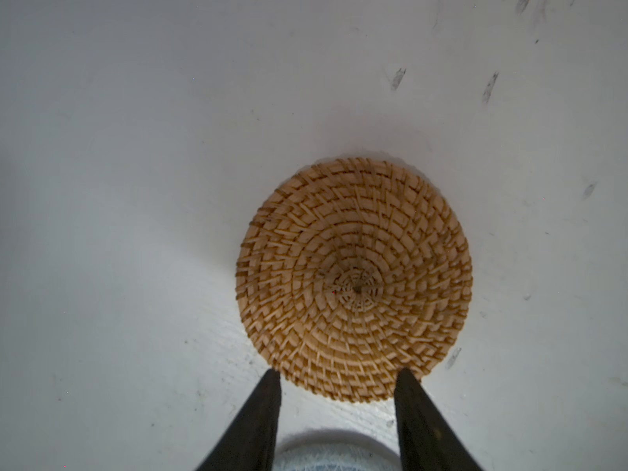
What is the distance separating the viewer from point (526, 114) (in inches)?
4.15

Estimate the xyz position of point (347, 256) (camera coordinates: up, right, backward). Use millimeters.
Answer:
(-9, 16, -120)

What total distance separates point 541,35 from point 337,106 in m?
0.089

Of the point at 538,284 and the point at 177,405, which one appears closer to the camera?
the point at 538,284

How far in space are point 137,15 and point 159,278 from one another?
0.106 meters

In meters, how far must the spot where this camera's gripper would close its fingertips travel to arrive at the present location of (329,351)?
0.030

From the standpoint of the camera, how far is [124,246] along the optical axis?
13.1cm

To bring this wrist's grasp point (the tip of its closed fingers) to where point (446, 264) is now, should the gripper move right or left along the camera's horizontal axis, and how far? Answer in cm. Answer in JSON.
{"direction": "right", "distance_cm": 5.2}

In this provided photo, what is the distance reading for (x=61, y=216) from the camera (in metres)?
0.131

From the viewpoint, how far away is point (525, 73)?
0.103 metres

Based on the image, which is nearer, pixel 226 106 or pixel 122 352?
pixel 226 106

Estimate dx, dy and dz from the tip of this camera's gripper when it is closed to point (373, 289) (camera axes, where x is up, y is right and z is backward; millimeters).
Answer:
(25, 19, -26)

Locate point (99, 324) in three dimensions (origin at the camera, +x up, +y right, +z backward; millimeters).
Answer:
(-40, -102, -138)

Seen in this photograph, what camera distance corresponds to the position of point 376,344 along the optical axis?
0.124 m

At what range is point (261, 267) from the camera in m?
0.125

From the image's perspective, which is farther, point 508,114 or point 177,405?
point 177,405

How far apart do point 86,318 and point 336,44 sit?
166 mm

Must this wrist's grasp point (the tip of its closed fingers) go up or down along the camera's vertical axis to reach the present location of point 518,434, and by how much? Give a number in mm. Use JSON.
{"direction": "down", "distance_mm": 45}

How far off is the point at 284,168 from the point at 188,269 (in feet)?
0.209

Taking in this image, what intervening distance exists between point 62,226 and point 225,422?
11.7 cm

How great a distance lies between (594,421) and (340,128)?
182 millimetres

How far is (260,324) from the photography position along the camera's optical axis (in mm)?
127

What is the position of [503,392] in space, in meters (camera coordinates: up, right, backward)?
(-0.072, 0.094, -0.123)

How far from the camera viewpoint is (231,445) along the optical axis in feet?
0.217

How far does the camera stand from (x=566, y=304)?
4.49 inches
